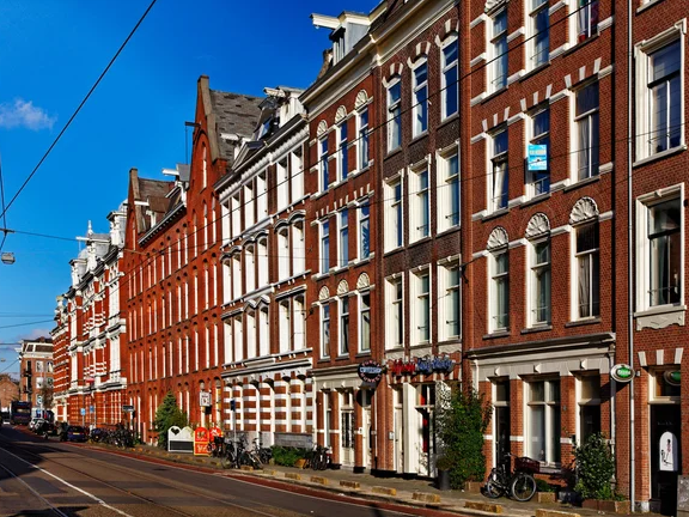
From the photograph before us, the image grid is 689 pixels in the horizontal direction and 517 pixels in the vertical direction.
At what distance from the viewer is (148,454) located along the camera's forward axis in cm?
5834

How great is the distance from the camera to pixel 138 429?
78.2 m

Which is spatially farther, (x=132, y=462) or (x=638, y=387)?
(x=132, y=462)

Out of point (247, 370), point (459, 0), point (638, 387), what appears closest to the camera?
point (638, 387)

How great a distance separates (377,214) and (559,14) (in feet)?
40.0

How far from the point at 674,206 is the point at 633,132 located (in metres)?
2.03

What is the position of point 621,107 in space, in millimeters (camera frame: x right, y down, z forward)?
(6323, -3455, 23850)

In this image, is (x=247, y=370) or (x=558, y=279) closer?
(x=558, y=279)

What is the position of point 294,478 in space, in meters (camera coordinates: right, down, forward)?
(-1.69, 7.47, 35.53)

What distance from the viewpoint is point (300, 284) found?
1763 inches

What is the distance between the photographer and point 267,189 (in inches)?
1932

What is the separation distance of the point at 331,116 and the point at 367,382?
36.6 ft

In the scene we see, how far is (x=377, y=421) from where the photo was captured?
3650 cm

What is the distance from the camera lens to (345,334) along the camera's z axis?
40125 millimetres

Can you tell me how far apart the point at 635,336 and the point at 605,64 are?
255 inches

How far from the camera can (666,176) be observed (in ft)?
73.9

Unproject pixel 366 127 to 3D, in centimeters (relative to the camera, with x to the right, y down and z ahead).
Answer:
(82, -483, 3847)

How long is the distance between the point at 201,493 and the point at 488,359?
8.73 metres

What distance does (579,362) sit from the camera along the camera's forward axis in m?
25.2

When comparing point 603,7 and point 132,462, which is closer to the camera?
point 603,7

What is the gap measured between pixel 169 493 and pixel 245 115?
39923 millimetres

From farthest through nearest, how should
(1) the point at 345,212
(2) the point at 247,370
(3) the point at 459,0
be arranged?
1. (2) the point at 247,370
2. (1) the point at 345,212
3. (3) the point at 459,0

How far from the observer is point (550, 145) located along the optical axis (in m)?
26.7
